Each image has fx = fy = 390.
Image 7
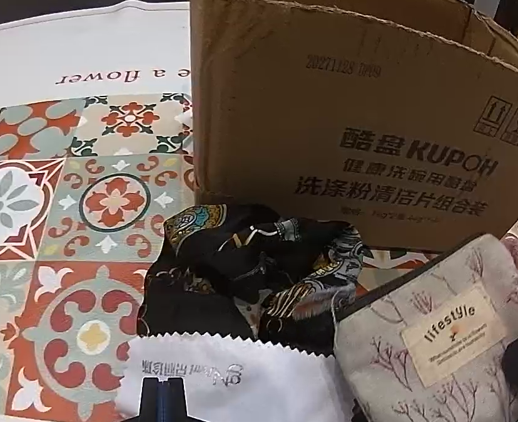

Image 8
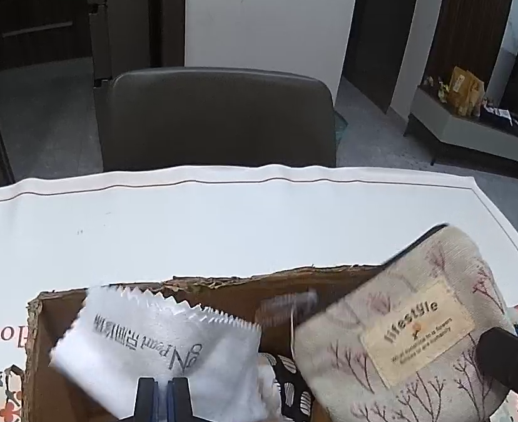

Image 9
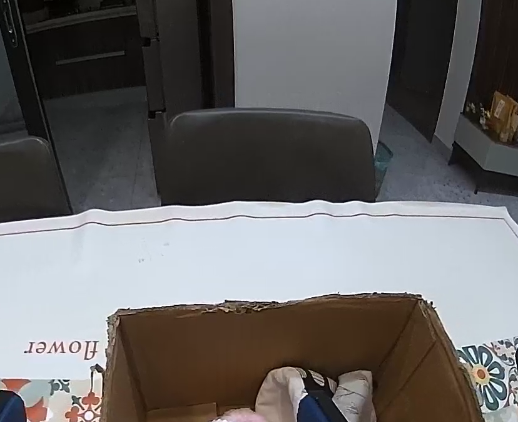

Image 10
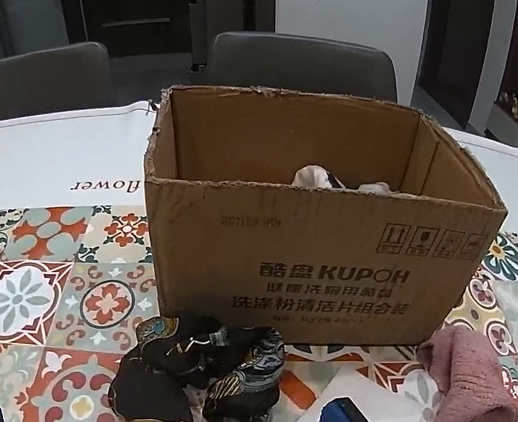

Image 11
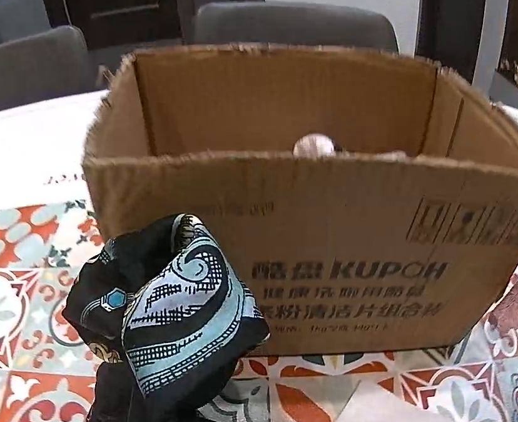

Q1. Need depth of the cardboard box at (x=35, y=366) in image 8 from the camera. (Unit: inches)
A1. roughly 6 inches

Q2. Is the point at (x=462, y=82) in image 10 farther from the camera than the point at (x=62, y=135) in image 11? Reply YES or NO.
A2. YES

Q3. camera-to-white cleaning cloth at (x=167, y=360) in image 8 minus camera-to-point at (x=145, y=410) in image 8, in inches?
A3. roughly 1 inch

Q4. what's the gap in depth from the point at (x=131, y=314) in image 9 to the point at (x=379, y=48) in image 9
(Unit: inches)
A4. roughly 43 inches

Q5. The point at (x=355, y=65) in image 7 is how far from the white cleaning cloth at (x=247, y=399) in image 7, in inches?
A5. roughly 6 inches

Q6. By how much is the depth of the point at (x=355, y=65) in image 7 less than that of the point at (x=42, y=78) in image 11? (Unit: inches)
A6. 17 inches

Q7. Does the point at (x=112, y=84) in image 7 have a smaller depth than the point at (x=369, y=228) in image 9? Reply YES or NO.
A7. YES

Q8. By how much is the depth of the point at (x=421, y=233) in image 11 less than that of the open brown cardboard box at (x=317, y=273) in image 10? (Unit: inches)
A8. 3 inches

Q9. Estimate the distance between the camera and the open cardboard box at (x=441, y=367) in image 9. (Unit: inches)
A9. roughly 10 inches

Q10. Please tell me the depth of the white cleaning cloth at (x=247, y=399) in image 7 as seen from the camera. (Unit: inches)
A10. roughly 6 inches

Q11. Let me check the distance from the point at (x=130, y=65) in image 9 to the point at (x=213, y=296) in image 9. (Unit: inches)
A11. roughly 121 inches

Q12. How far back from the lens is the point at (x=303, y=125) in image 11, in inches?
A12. roughly 11 inches

